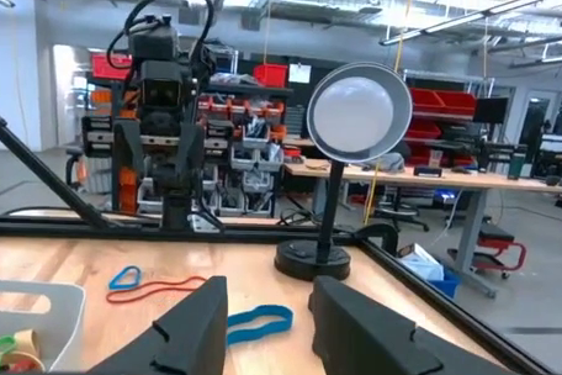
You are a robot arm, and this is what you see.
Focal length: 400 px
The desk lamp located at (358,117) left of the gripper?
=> Nope
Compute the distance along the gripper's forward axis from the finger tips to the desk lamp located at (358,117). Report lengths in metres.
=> 0.408 m forward.
